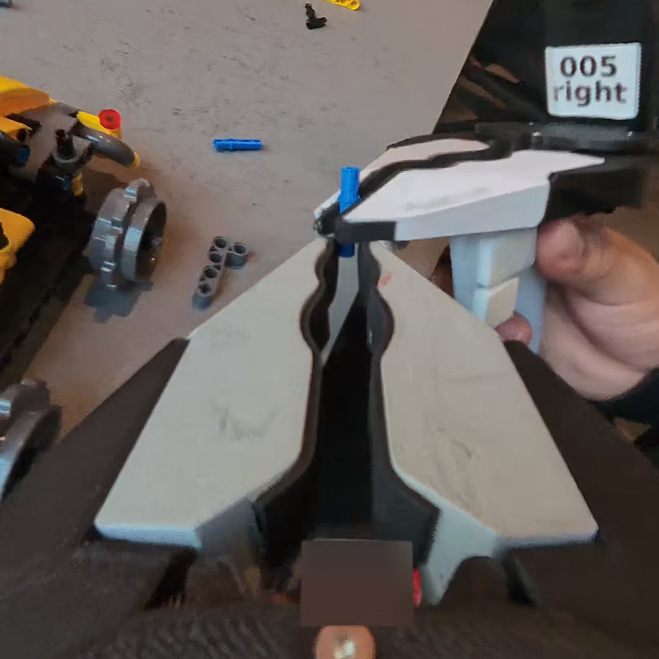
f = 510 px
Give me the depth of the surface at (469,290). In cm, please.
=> 16.6cm
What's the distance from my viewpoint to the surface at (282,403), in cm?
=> 8.3cm
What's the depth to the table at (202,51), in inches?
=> 11.0in
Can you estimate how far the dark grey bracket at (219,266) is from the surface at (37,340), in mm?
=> 67mm
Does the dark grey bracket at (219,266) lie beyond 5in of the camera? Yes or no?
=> yes
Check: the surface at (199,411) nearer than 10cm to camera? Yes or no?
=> yes
